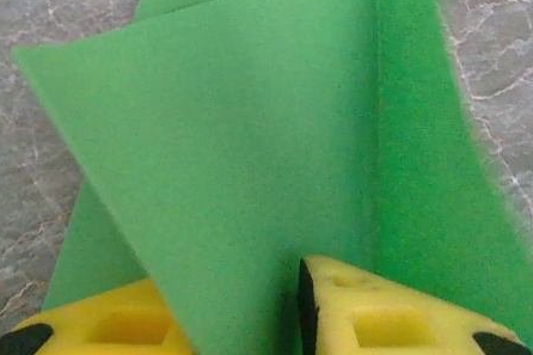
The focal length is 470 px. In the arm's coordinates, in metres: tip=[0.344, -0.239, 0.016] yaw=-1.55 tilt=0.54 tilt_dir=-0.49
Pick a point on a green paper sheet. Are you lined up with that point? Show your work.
Green paper sheet: at (273, 120)
Where the gripper would land: (256, 282)
Offset right in the image ≈ 0.003 m
Offset up in the image ≈ 0.033 m
Image right, in the arm's axes = (cos(yaw), sin(yaw)) = (cos(-1.55), sin(-1.55)) = (0.021, -1.000)
Image up, in the arm's axes = (-sin(yaw), cos(yaw)) = (1.000, 0.021)
Move = offset right × image right + offset up × image up = 0.003 × (0.021, -1.000) + 0.033 × (1.000, 0.021) = (0.033, -0.002) m
New position = tip + move = (0.344, -0.239) + (0.033, -0.002) = (0.377, -0.241) m
Distance to move = √(0.033² + (-0.002)²) = 0.033 m
Lined up (within 0.02 m)? 0.033 ≥ 0.02, so no
